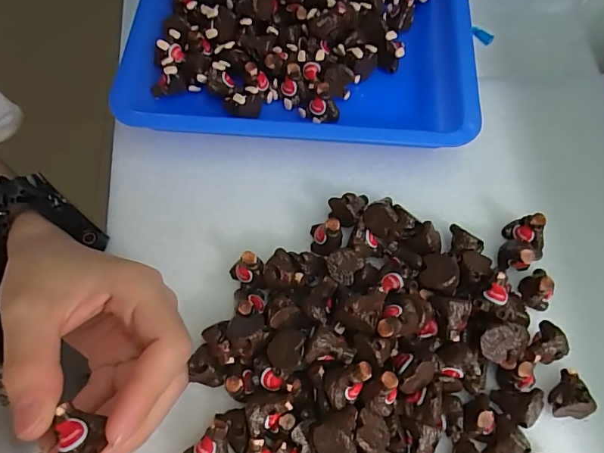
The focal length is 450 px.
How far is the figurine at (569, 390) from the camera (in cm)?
22.7
